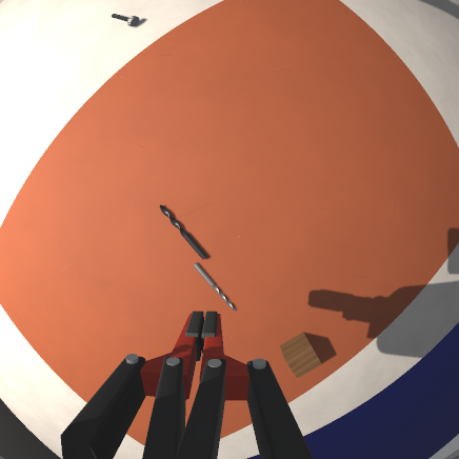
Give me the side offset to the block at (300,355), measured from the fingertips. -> right 8.3 centimetres
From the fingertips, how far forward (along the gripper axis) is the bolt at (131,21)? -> approximately 8.1 centimetres
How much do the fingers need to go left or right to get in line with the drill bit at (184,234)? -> left 2.5 centimetres
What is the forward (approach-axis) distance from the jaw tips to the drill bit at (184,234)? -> approximately 9.3 centimetres
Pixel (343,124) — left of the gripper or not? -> no
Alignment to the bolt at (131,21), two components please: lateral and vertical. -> left 9.3 centimetres, up 28.5 centimetres
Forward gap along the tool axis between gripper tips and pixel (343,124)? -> approximately 9.2 centimetres
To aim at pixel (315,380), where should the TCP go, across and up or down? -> right 12.0 centimetres, down 13.2 centimetres
